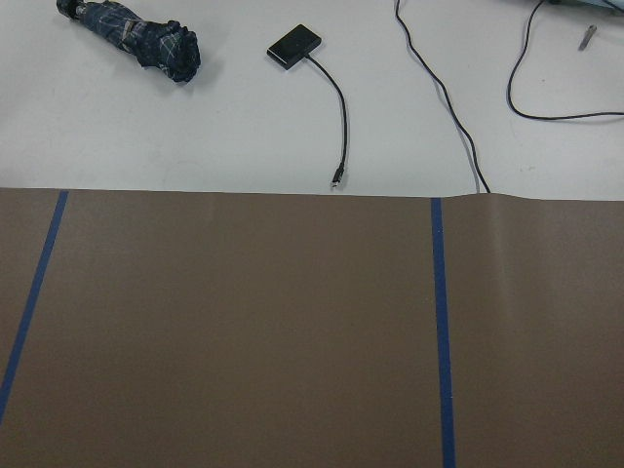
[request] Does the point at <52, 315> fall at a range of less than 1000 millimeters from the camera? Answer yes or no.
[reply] yes
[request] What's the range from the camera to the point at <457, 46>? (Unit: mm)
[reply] 671 millimeters
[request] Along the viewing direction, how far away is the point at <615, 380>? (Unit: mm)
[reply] 386 millimeters
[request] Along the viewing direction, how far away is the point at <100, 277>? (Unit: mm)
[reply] 457 millimeters
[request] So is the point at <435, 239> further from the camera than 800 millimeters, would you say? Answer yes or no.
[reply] no
